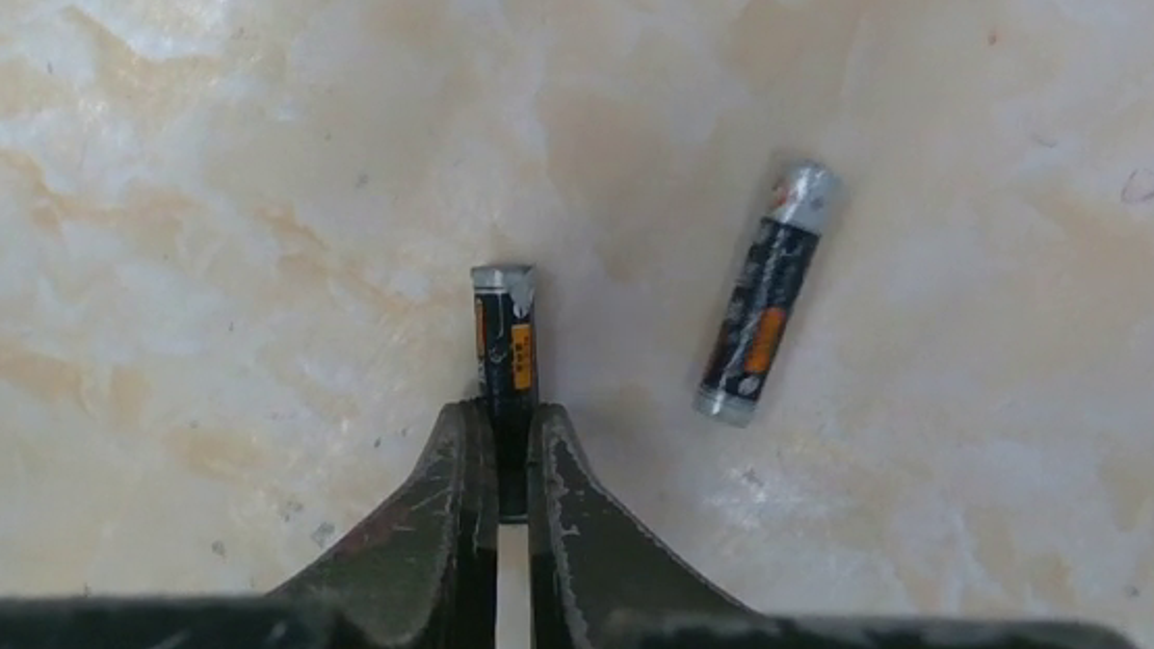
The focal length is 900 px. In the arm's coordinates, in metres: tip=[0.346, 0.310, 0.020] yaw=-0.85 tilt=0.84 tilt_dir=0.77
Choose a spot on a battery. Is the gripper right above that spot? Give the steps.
Battery: pixel (502, 342)
Where the gripper would land: (514, 421)
Offset right in the picture ≈ -0.002 m
Offset up in the picture ≈ 0.014 m
Picture right, in the arm's axes = (cos(yaw), sin(yaw)) = (cos(-0.85), sin(-0.85)) = (0.660, -0.751)
Picture up, in the arm's axes = (-sin(yaw), cos(yaw)) = (0.751, 0.660)
Move = offset right × picture right + offset up × picture up = -0.002 × (0.660, -0.751) + 0.014 × (0.751, 0.660) = (0.009, 0.011) m
Target = tip + move = (0.346, 0.310) + (0.009, 0.011) = (0.355, 0.321) m
Distance to move = √(0.009² + 0.011²) = 0.014 m
Lined up (within 0.02 m)? 0.014 < 0.02, so yes
